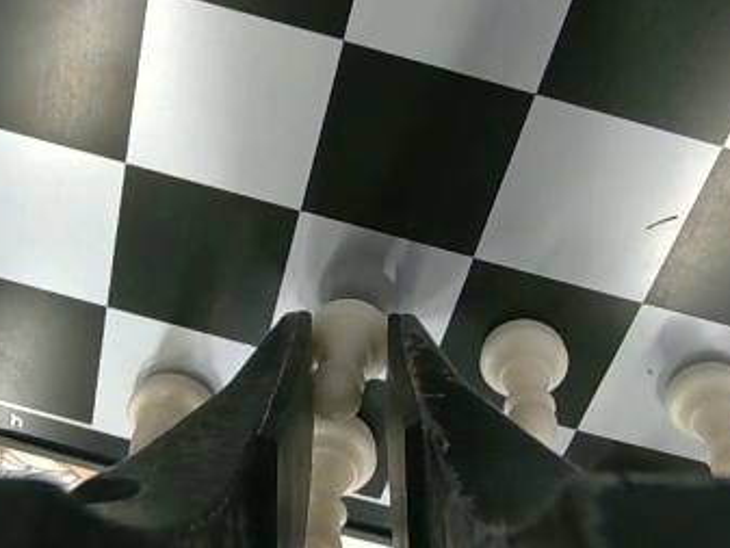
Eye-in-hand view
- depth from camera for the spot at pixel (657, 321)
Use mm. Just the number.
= 154
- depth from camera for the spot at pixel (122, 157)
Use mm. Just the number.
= 146
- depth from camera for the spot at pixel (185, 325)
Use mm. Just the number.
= 164
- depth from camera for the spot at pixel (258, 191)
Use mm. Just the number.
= 147
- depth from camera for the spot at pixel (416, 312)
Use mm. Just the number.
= 158
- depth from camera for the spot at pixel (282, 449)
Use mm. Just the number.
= 89
